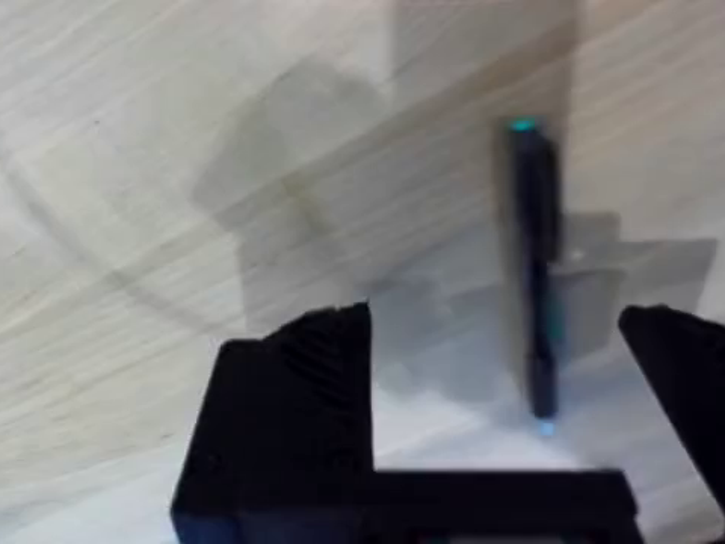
* **pixel column 419, row 381-pixel column 639, row 203 closer to camera:** Pixel column 639, row 203.
* **farther one between pixel column 80, row 460 and the black pen located at column 532, row 257:** Pixel column 80, row 460.
* **pixel column 721, row 186 camera range:** 19.8 centimeters.
* **distance camera to pixel column 322, row 133:** 18.7 centimeters.
